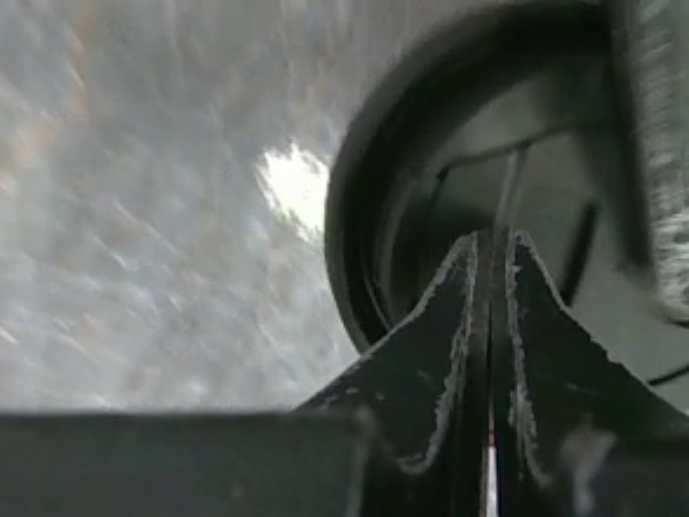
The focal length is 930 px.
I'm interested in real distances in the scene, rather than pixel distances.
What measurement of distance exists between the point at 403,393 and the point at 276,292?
0.190m

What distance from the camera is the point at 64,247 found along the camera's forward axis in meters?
0.274

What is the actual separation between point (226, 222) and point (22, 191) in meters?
0.056

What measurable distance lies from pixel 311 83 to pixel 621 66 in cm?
13.5

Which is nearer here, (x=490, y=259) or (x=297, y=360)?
(x=490, y=259)

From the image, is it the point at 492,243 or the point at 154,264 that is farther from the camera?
the point at 154,264

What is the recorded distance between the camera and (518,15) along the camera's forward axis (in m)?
0.154

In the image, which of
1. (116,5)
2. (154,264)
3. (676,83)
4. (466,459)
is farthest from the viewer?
(154,264)

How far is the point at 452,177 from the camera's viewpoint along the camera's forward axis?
149 millimetres

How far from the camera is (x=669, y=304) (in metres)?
0.148

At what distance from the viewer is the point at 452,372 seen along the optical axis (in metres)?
0.091

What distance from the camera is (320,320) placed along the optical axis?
0.276 m

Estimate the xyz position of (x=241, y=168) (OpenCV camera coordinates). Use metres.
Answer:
(-0.028, -0.026, 0.264)

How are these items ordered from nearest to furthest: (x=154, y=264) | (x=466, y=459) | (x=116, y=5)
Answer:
1. (x=466, y=459)
2. (x=116, y=5)
3. (x=154, y=264)

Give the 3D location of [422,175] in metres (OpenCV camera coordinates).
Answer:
(0.013, -0.014, 0.150)

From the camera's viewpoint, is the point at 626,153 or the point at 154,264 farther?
the point at 154,264

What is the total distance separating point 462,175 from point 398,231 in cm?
1.4

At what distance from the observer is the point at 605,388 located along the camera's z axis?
0.084m

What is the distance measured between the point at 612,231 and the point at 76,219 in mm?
167

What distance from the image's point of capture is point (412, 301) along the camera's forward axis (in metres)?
0.161

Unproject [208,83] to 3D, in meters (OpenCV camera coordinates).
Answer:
(-0.037, -0.048, 0.257)

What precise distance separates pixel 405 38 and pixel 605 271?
115mm

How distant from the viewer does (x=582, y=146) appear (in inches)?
5.88
